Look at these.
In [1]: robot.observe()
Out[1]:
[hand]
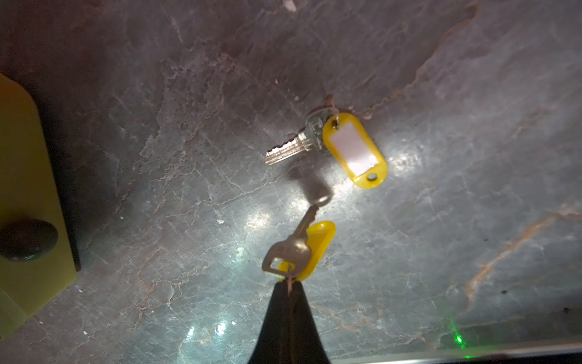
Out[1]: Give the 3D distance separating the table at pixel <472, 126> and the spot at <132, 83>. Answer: 19.8 cm
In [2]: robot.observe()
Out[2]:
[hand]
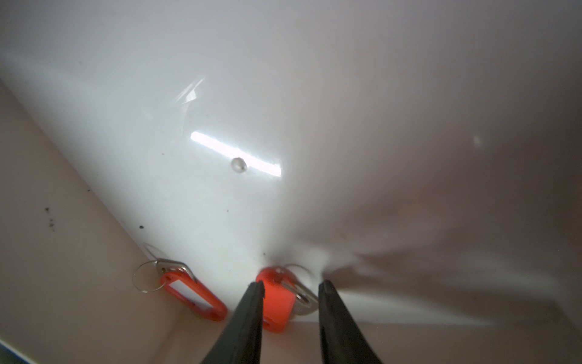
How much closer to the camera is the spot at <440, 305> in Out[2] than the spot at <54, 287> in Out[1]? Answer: 11.5 cm
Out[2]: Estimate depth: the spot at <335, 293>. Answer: 8.4 cm
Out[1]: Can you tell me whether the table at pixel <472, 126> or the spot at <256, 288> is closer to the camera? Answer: the table at pixel <472, 126>
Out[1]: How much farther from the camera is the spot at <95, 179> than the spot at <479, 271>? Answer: 2.7 cm
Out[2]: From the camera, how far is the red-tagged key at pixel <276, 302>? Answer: 10.2 cm
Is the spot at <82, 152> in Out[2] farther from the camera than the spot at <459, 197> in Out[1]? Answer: no
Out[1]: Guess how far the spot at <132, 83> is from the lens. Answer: 12.9 cm
